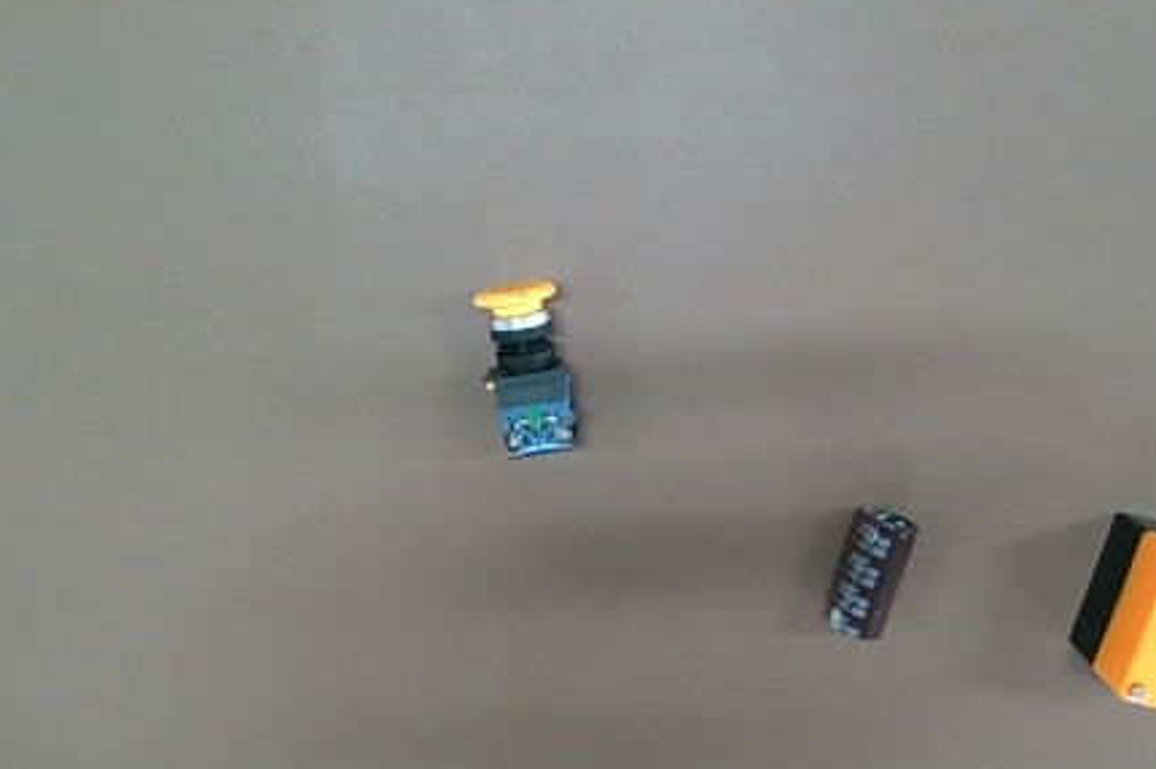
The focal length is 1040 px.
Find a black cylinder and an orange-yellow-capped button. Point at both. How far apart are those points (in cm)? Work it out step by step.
Black cylinder: at (869, 574), depth ≈ 51.5 cm
Orange-yellow-capped button: at (528, 375), depth ≈ 49.0 cm
Difference in the image plane ≈ 19.2 cm
Depth difference = 51.5 - 49.0 = 2.5 cm
Straight-line distance = √(difference in the image plane² + depth difference²) = √(19.2² + 2.5²) = 19.4 cm
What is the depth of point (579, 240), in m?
0.499
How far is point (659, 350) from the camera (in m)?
0.512
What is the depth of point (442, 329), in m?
0.510
